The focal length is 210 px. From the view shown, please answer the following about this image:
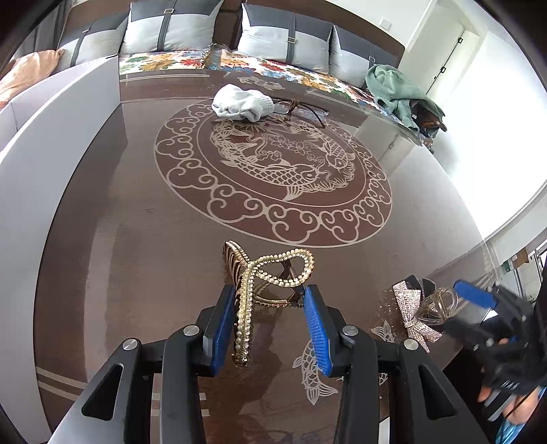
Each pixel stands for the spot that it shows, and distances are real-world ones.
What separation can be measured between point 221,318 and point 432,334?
0.649 ft

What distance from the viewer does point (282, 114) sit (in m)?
0.33

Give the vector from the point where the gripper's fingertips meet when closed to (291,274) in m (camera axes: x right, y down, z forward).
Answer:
(0.016, -0.009, 0.011)

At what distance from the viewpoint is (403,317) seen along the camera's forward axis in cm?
17.9

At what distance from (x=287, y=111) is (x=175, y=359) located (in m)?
0.40

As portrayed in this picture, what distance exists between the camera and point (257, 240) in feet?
0.62

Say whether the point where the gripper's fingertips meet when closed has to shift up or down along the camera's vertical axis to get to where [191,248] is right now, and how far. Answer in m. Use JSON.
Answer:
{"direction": "up", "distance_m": 0.025}

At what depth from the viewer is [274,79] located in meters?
0.46

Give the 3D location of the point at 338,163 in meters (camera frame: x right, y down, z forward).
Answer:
(0.107, -0.112, 0.293)

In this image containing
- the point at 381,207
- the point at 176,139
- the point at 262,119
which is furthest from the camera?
the point at 262,119

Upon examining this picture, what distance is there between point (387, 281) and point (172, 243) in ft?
0.73

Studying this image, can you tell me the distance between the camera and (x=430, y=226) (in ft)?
0.97

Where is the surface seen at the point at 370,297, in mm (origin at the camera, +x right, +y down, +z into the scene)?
(104, 61, 189)

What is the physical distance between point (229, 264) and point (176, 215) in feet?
0.23

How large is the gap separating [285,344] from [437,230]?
0.35 metres

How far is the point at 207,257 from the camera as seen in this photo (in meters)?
0.17

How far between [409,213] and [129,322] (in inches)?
15.32

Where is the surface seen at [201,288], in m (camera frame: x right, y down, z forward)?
(-0.051, 0.039, 0.153)

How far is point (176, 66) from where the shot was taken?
567mm

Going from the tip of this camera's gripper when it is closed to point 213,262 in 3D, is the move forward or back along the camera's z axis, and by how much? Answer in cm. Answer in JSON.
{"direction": "forward", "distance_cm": 3.6}

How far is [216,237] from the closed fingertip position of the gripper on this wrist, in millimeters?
74

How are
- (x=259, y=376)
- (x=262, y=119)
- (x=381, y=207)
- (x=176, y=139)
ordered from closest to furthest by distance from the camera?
(x=259, y=376) → (x=176, y=139) → (x=381, y=207) → (x=262, y=119)

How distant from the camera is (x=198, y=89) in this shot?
32.7cm

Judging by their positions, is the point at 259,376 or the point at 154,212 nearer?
the point at 259,376

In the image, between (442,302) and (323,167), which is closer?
(442,302)

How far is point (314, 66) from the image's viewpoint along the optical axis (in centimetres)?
93.3

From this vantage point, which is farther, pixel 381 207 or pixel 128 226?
pixel 381 207
